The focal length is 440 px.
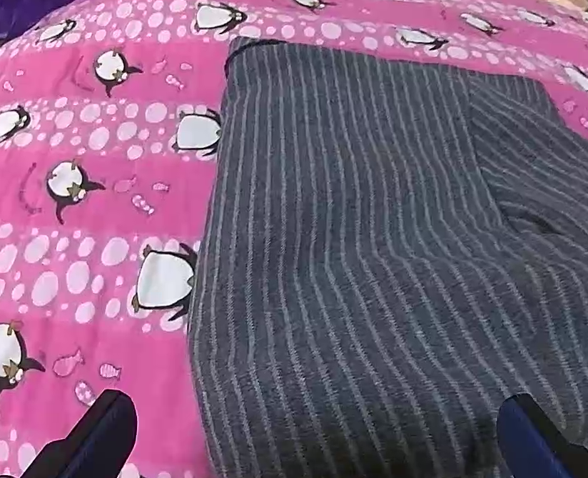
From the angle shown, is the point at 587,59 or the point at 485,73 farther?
the point at 587,59

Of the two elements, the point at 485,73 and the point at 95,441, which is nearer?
the point at 95,441

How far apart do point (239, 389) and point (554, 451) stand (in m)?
0.110

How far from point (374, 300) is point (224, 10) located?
34.3 cm

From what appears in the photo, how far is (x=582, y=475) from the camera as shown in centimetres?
6.4

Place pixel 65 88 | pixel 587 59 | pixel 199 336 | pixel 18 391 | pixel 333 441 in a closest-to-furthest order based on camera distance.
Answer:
pixel 333 441, pixel 199 336, pixel 18 391, pixel 65 88, pixel 587 59

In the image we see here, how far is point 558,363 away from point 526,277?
0.035 meters

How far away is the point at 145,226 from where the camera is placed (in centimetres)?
27.7

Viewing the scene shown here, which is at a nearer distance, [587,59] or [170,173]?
[170,173]

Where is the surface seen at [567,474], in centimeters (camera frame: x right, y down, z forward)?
(5.5, 4.6, 6.6)

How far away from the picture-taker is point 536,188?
224 mm

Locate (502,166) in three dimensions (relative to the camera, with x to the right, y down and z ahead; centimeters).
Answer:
(12.6, -4.6, 24.4)

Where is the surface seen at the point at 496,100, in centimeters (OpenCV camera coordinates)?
(13.0, -9.3, 25.5)

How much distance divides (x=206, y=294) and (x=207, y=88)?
0.762 ft

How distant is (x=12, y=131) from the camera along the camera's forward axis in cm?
32.2

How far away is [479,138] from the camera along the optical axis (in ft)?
0.831

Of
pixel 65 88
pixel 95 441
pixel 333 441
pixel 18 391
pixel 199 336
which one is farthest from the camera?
pixel 65 88

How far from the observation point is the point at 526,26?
1.410ft

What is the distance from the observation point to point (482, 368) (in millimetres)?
137

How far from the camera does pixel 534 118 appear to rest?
242mm

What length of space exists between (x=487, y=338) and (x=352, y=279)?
63 mm

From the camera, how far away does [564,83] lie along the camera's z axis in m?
0.358

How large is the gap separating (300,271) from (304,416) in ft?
0.247
